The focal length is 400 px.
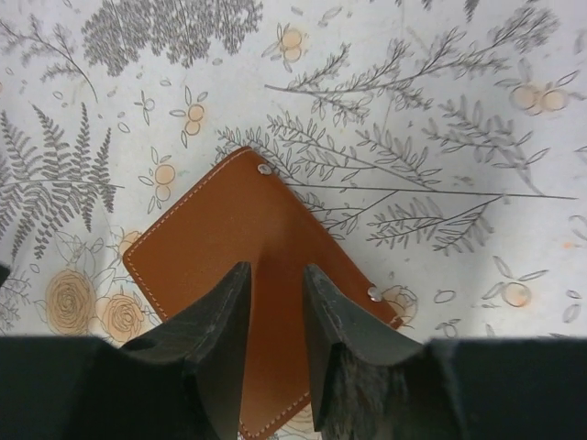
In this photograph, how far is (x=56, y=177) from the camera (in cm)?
23.8

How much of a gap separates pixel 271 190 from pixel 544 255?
0.363 feet

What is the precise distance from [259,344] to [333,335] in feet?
0.300

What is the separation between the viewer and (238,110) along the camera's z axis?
200 millimetres

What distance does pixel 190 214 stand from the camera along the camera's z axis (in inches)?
7.06

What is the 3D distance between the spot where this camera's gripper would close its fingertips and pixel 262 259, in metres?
0.022

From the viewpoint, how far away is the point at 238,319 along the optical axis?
0.360 ft

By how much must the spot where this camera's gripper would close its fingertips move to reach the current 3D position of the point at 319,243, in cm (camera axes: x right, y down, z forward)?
(1.8, -1.0, 1.9)

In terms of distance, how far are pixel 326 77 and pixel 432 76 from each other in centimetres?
4.6

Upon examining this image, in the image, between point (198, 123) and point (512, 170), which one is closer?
point (512, 170)

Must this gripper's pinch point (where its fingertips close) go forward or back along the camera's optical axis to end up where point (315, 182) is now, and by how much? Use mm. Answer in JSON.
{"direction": "forward", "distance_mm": 35}

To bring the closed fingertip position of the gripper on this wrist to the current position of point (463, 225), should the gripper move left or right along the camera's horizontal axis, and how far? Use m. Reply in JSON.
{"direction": "right", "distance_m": 0.075}

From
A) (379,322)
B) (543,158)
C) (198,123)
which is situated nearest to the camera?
(379,322)

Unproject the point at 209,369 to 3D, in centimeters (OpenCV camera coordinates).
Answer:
(-1.4, 2.5, 6.6)

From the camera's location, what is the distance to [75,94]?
237 millimetres

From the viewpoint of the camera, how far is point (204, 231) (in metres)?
0.177

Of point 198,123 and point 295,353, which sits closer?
point 295,353

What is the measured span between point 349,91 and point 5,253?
0.778 ft

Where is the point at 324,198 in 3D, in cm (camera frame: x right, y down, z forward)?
(1.4, -1.0, 18.2)

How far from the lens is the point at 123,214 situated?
21.9 cm

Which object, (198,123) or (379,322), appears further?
(198,123)

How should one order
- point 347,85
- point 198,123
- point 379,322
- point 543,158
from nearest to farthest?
point 379,322 < point 543,158 < point 347,85 < point 198,123

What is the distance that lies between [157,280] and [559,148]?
0.174m

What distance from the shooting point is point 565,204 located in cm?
15.2

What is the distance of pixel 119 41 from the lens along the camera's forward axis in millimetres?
228

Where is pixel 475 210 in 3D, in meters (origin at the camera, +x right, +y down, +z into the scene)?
(0.073, -0.004, 0.162)

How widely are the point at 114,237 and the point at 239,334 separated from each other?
0.465ft
